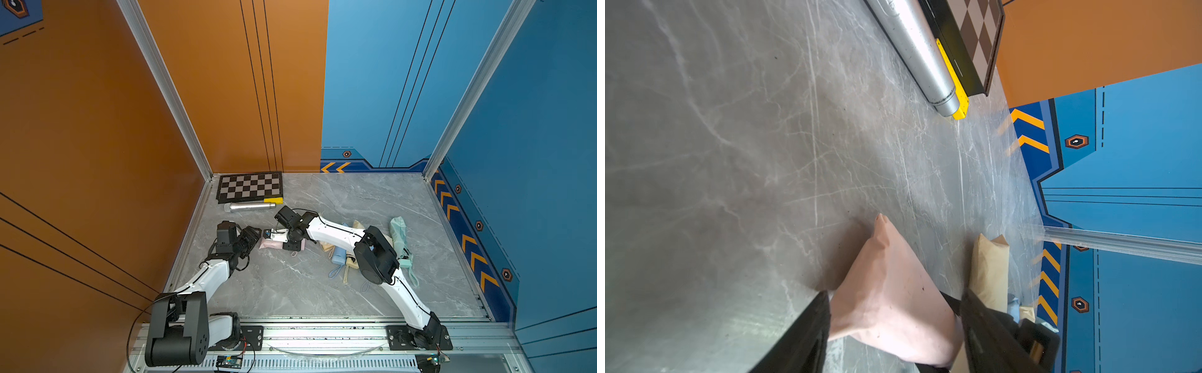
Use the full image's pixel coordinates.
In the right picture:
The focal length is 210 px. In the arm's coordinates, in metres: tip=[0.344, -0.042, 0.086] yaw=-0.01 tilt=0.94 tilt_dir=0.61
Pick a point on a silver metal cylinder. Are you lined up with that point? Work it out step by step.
Silver metal cylinder: pixel (914, 48)
Where the gripper would land, going straight down: (818, 263)
Gap right in the image: about 0.075 m
Gap up in the image: about 0.164 m
Image right, in the arm's axes = (cos(yaw), sin(yaw)) = (cos(-0.01), sin(-0.01)) = (1.000, -0.010)
Image up, in the arm's axes = (-sin(yaw), cos(yaw)) = (0.010, 1.000)
Move = gap right * image right + gap up * image up = 0.075 * (1.000, -0.010) + 0.164 * (0.010, 1.000) = (0.077, 0.163) m
New position = tip + move = (0.344, -0.042) + (0.077, 0.163) = (0.421, 0.121) m
Distance to move = sqrt(0.077^2 + 0.163^2) = 0.180 m
Lined up (within 0.02 m)? 0.180 >= 0.02, so no
